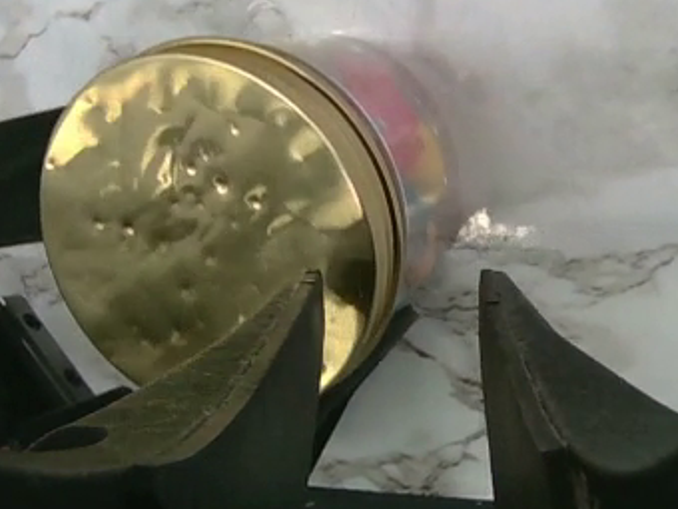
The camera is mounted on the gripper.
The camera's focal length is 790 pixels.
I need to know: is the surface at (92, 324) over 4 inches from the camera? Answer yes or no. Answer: yes
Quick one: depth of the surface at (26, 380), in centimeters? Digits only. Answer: 22.6
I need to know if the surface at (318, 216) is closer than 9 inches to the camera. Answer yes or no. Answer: yes
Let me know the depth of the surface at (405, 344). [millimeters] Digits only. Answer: 239
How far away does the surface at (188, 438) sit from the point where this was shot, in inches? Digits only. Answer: 3.1
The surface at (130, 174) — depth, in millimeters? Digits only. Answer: 171
